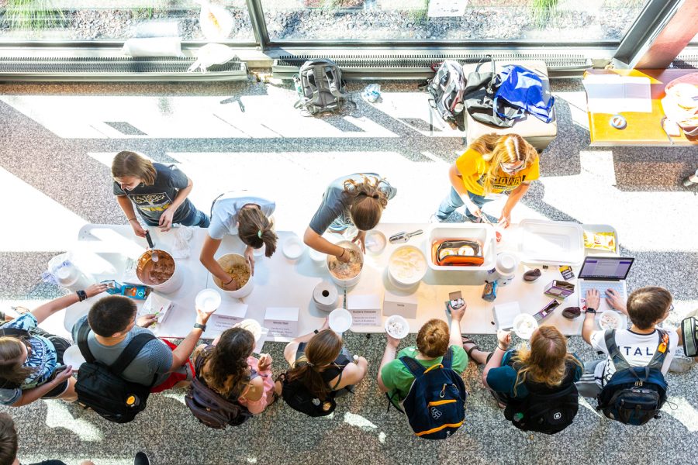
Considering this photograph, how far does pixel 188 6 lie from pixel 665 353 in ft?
15.2

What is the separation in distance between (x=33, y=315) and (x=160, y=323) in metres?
0.73

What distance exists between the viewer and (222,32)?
4500 millimetres

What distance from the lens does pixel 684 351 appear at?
2.94 meters

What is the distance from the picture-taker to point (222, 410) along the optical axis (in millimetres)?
2566

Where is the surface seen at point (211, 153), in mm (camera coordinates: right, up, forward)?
(-1297, 749, 4363)

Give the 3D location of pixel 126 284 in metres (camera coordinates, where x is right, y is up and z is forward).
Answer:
(-1.35, -0.32, 2.81)

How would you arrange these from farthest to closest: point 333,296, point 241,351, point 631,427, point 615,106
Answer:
1. point 615,106
2. point 631,427
3. point 333,296
4. point 241,351

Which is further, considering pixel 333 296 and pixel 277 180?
pixel 277 180

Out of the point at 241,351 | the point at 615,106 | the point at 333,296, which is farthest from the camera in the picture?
the point at 615,106

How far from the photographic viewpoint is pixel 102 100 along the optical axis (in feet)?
15.2

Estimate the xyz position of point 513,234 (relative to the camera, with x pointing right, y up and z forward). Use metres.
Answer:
(1.08, -0.01, 3.02)

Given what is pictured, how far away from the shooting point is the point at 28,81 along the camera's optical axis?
4.70 meters

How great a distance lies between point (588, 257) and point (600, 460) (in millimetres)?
1533

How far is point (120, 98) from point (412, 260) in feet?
11.7

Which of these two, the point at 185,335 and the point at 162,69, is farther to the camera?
the point at 162,69

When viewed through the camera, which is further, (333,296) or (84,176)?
(84,176)

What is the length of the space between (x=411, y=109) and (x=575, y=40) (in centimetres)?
176

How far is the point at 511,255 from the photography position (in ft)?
9.10

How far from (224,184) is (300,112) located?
1044mm

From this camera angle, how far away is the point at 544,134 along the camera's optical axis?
3.89m

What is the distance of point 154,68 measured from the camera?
4.60 metres

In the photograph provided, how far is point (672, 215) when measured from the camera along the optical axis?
4039mm
